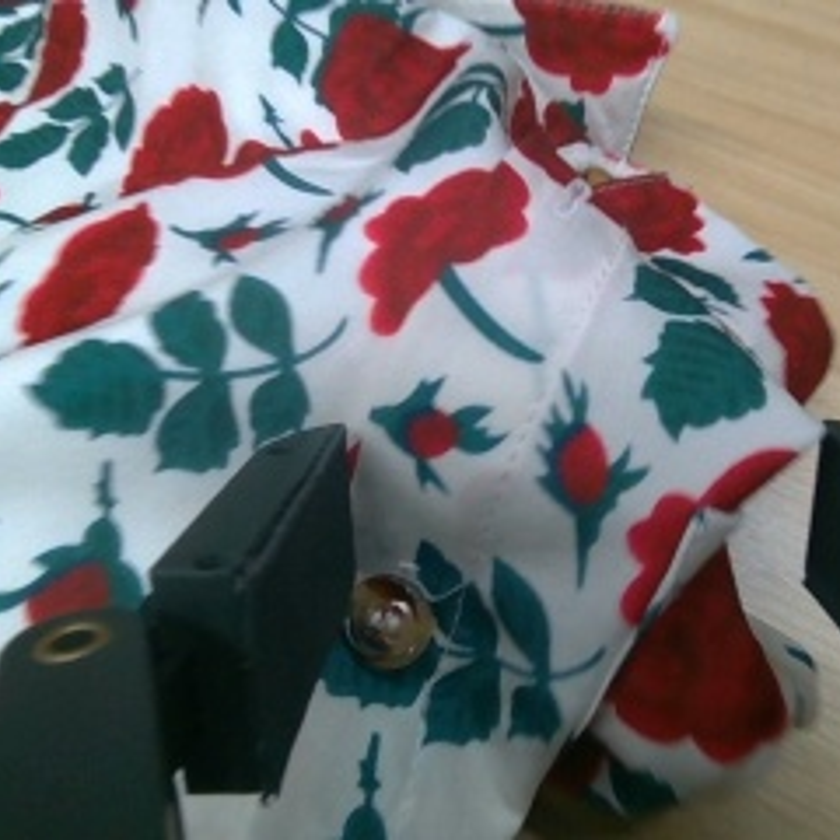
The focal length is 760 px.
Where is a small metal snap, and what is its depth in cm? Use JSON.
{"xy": [393, 621], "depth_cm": 10.7}
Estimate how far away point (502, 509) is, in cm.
10.5
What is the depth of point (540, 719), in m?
0.10
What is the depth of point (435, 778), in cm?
10.2
